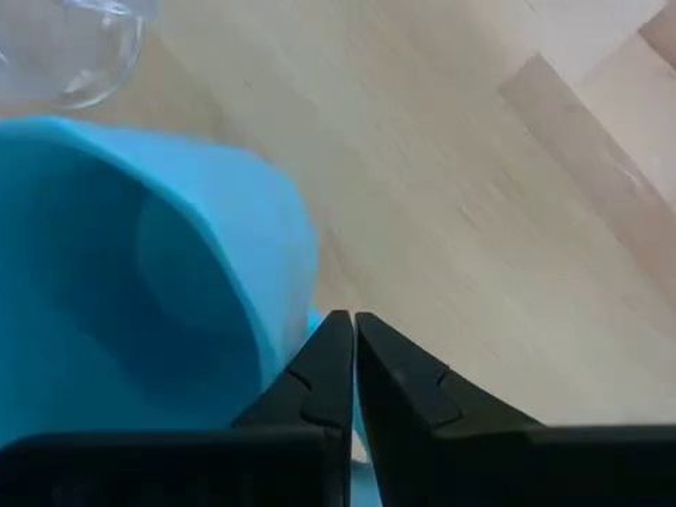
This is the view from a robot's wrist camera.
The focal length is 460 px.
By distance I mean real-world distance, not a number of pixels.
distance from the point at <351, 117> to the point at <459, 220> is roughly 2 inches
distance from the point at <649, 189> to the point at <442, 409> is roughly 7 inches
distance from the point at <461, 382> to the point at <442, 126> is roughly 4 inches
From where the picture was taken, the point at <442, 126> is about 6 inches away.
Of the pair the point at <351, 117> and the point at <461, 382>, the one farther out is the point at <351, 117>.
